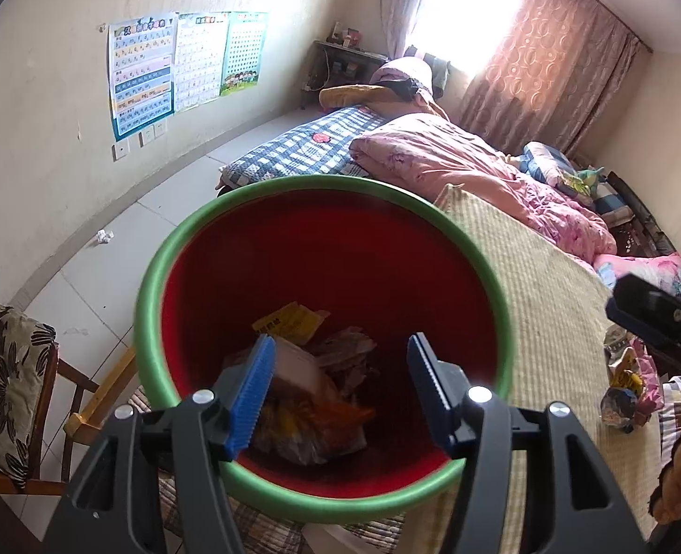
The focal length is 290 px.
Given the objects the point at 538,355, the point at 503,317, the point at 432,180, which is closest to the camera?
the point at 503,317

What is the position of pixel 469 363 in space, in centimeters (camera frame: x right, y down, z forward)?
(9.9, 6.8, 19.9)

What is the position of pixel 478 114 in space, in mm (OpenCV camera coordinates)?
(1318, -1536, 2186)

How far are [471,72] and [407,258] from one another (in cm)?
281.1

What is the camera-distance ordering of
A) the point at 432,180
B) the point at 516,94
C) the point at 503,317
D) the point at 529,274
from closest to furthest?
the point at 503,317
the point at 529,274
the point at 432,180
the point at 516,94

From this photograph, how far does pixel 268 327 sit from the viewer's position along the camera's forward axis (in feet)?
1.027

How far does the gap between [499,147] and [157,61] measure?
9.408 ft

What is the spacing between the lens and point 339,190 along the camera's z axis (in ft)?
0.770

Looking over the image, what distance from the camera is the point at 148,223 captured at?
1.192 m

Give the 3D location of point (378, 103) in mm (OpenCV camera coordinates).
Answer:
(225, -1031, 1478)

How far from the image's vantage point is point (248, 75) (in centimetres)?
155.0

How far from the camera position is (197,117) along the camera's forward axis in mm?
1379

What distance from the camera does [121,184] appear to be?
110.3 cm

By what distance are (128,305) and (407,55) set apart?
2.887 metres

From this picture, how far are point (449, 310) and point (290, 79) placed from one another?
254.1cm

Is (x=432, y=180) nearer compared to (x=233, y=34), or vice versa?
(x=432, y=180)

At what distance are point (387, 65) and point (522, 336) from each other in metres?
2.360

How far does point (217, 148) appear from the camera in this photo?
1.708m

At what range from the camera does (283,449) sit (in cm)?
21.4

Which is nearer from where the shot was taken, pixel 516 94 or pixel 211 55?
pixel 211 55

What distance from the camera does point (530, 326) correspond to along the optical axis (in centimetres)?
26.0

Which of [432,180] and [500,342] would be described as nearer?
[500,342]

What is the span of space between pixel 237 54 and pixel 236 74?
144 mm
